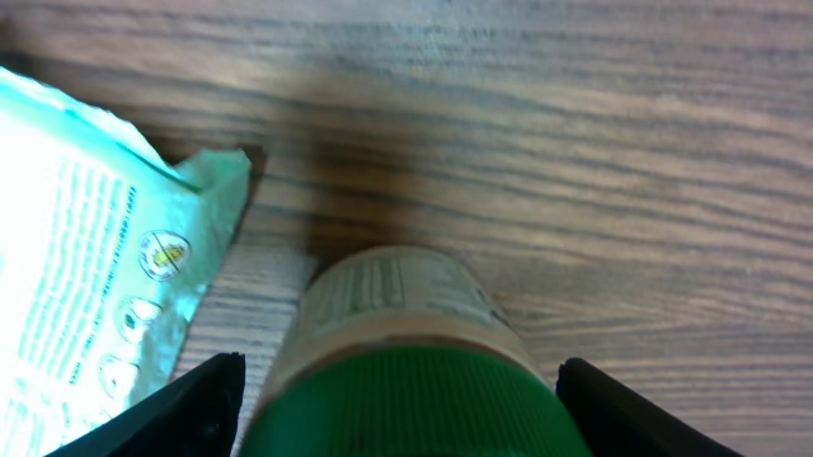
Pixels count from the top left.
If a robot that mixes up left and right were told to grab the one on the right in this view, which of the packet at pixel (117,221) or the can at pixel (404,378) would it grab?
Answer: The packet.
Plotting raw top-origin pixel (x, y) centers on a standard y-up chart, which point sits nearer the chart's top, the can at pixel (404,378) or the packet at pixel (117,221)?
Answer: The can.
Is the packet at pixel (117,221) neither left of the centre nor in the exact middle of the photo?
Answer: No.
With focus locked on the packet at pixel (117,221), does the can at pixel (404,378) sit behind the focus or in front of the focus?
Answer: In front of the focus.
